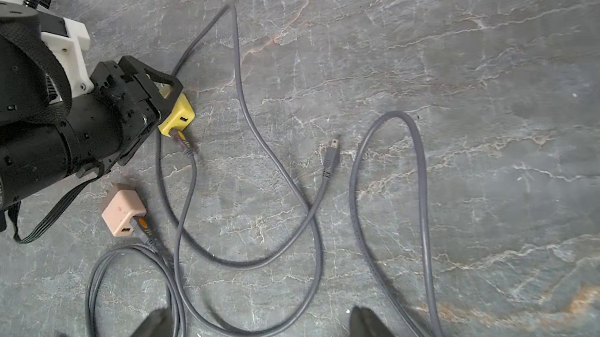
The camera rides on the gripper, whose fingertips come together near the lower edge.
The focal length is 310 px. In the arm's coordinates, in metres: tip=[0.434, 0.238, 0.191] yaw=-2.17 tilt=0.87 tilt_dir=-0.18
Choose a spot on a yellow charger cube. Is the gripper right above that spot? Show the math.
Yellow charger cube: pixel (182, 115)
Where the gripper would land: (360, 282)
Gap right in the picture ≈ -0.179 m
Gap up in the picture ≈ 0.160 m
Picture right, in the arm's axes = (cos(yaw), sin(yaw)) = (cos(-2.17), sin(-2.17)) = (-0.564, -0.826)
Picture up, in the arm's axes = (-sin(yaw), cos(yaw)) = (0.826, -0.564)
Move = gap right × picture right + gap up × picture up = -0.179 × (-0.564, -0.826) + 0.160 × (0.826, -0.564) = (0.233, 0.058) m
Target = tip + move = (0.434, 0.238) + (0.233, 0.058) = (0.667, 0.296) m
Distance to move = √(0.233² + 0.058²) = 0.240 m
Lined up (within 0.02 m)? 0.240 ≥ 0.02, so no
